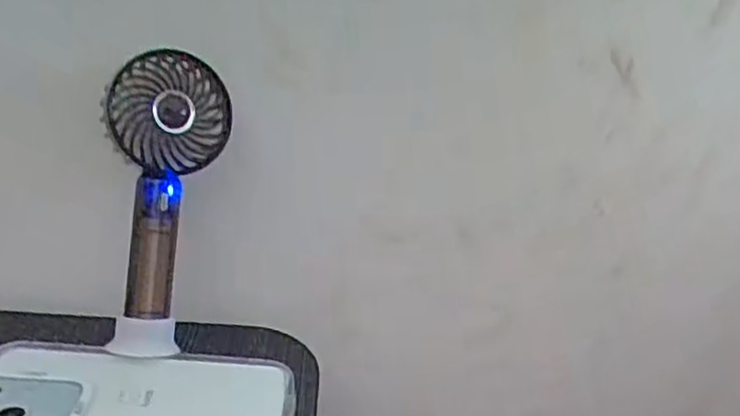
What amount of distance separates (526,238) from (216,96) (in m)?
0.261

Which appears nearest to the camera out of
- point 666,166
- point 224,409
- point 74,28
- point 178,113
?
point 224,409

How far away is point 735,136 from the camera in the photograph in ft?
1.778

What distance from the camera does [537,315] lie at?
1.941ft

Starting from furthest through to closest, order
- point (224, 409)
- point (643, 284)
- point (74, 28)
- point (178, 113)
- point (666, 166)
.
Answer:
point (643, 284) > point (666, 166) > point (74, 28) > point (178, 113) > point (224, 409)

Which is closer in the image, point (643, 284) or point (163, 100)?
point (163, 100)

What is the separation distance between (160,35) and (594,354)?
0.450 metres

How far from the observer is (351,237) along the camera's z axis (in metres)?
0.511

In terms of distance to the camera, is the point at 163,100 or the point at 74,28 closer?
the point at 163,100

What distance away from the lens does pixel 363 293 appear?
548 mm

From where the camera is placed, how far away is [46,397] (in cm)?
35.4

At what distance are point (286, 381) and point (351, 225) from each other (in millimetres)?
149

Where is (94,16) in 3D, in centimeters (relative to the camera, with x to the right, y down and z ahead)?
(-17.9, -12.5, 45.4)

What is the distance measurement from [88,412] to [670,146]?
43.9 cm

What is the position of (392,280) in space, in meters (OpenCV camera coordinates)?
(0.017, 0.056, 0.543)

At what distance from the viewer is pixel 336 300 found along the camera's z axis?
21.65 inches

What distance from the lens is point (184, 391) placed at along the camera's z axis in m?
0.370

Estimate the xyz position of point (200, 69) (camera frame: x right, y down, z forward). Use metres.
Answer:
(-0.097, -0.080, 0.400)

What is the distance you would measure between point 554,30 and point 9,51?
383 mm

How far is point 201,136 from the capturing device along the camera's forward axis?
0.404 meters

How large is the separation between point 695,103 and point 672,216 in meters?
0.098

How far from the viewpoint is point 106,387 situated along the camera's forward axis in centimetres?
36.6

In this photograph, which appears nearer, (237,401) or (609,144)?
(237,401)
